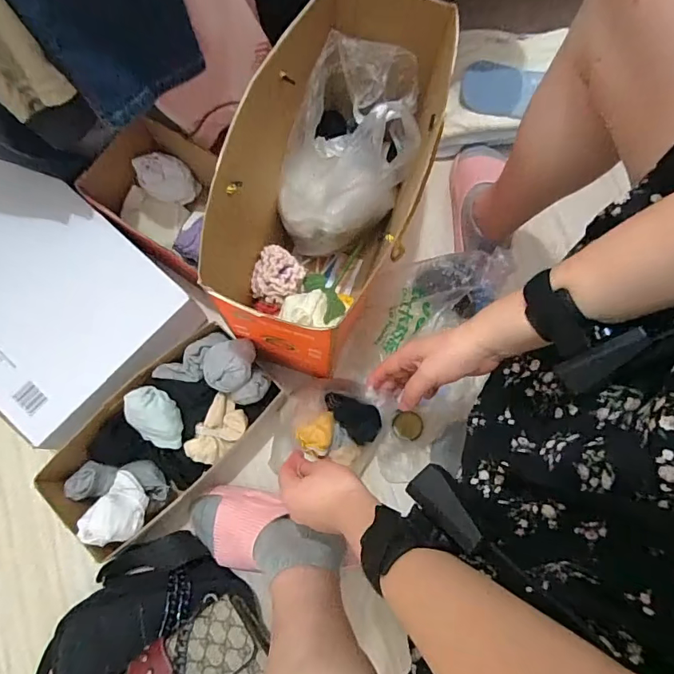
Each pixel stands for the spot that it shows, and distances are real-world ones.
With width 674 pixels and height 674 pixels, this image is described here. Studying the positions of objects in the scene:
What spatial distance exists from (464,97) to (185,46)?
0.402 metres

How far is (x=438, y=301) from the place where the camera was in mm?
603

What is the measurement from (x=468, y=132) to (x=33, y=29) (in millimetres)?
557

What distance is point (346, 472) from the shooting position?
411 millimetres

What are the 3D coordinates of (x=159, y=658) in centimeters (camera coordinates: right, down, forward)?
(-19.5, 35.2, 48.7)

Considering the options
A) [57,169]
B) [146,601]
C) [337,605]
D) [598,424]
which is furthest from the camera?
[57,169]

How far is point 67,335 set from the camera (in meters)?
0.602

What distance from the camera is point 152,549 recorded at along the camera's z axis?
1.778 ft

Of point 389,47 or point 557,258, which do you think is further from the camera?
point 557,258

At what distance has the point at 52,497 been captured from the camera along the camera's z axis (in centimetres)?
54.7

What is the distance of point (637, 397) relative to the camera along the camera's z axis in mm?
380

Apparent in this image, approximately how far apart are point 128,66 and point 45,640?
2.265 feet

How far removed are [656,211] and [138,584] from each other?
646mm

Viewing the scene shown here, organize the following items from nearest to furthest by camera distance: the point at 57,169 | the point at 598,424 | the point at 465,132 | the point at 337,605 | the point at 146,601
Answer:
the point at 598,424
the point at 337,605
the point at 146,601
the point at 57,169
the point at 465,132

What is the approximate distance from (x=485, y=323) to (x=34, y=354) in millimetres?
551

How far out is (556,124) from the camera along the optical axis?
0.439 m

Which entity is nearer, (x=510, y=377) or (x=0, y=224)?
(x=510, y=377)

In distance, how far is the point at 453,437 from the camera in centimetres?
63.8

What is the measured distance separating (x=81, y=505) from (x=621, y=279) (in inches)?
24.32

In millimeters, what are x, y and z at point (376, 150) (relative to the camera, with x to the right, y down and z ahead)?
(39, -183, 463)

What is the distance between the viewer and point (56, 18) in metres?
0.434

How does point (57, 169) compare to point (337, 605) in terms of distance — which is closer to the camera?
point (337, 605)

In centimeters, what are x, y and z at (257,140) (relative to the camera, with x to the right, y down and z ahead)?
(-10.6, -26.0, 62.0)
